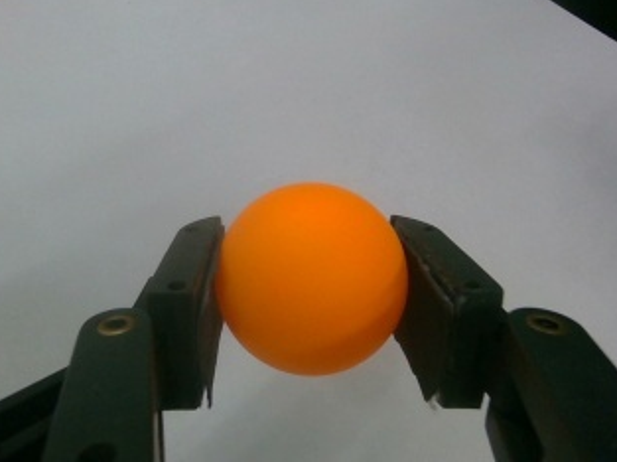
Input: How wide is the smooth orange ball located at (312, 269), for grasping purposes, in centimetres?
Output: I'd say 3.4 cm.
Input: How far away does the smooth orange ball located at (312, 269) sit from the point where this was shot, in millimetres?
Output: About 70 mm.
